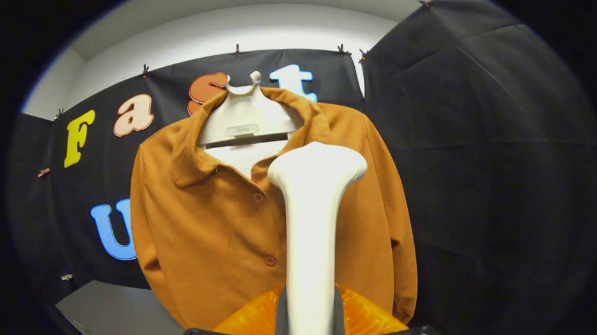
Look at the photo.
<question>At what distance from the camera does the brown shirt at (205, 226) appear, in cm?</question>
<answer>The depth is 26.2 cm.</answer>
<question>How far does the brown shirt at (205, 226) sit from the white garment steamer at (312, 245), in cm?</question>
<answer>Around 20.6 cm.</answer>
<question>need distance the spot at (360, 61) to the spot at (334, 95)
[cm]</question>
<answer>Best guess: 41.3 cm.</answer>
<question>If I'm looking through this camera, how far away is the spot at (334, 95), in cm?</question>
<answer>Around 104.0 cm.</answer>
<question>Check whether the distance from the camera to the spot at (338, 301) exceeds 5 cm.</question>
<answer>Yep.</answer>
<question>distance camera the white garment steamer at (312, 245)
[cm]</question>
<answer>Around 11.6 cm.</answer>
